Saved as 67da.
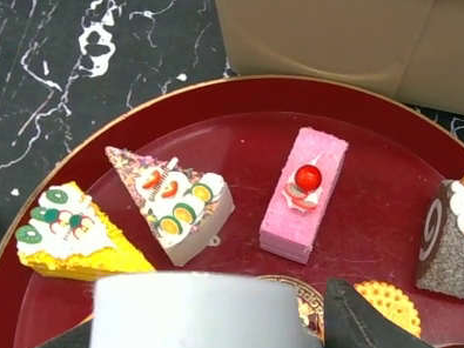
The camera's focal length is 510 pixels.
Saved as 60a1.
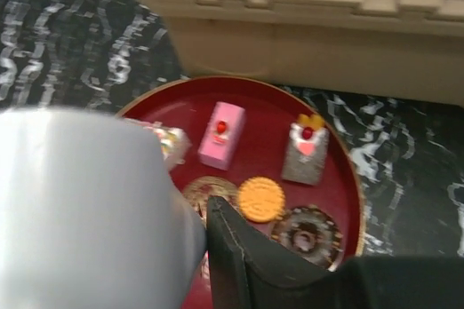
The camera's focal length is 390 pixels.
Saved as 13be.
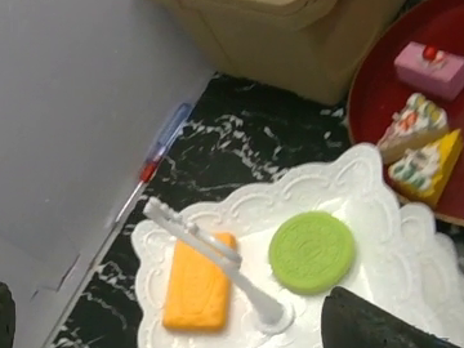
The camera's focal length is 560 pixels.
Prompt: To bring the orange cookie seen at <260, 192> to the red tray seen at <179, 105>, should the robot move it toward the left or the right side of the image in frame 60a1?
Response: left

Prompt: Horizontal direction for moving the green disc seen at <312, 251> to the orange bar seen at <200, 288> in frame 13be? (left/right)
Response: left

